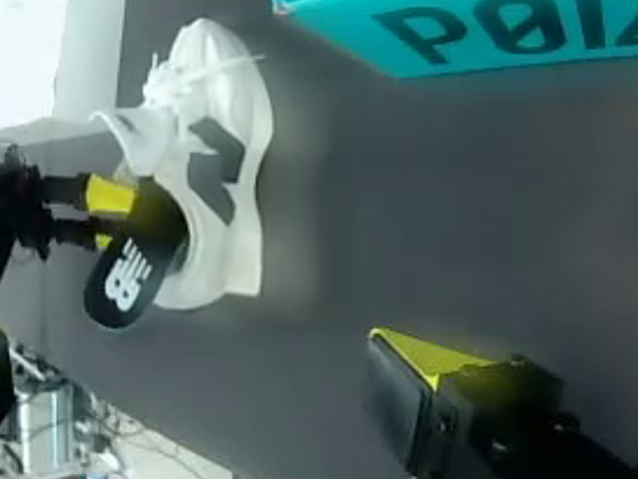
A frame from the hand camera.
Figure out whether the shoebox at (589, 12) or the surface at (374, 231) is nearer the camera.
Should be the shoebox at (589, 12).

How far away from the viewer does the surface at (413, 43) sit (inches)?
About 12.2 inches from the camera.

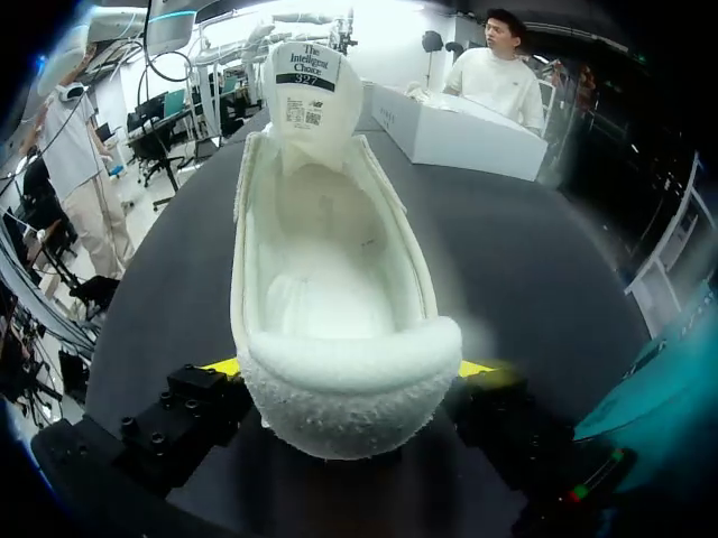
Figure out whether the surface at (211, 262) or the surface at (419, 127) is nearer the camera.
Should be the surface at (211, 262).

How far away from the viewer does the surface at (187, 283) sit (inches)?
About 7.2 inches from the camera.

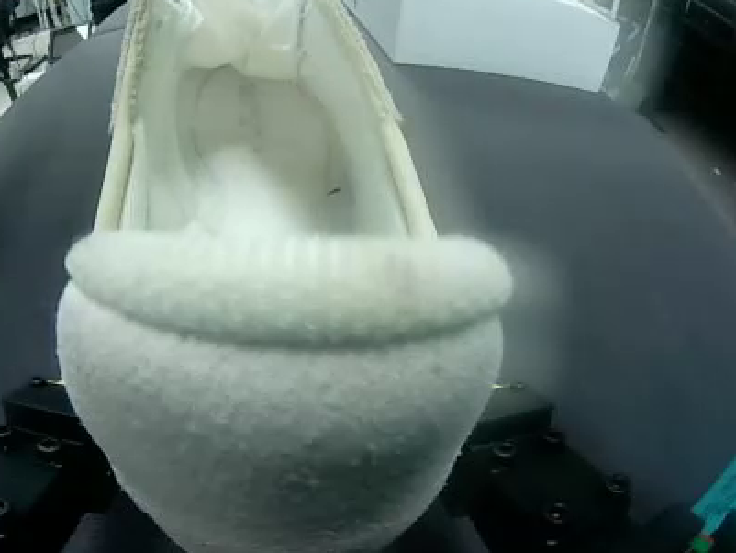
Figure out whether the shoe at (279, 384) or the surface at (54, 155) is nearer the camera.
Should be the shoe at (279, 384).

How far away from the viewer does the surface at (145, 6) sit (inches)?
About 2.8 inches from the camera.

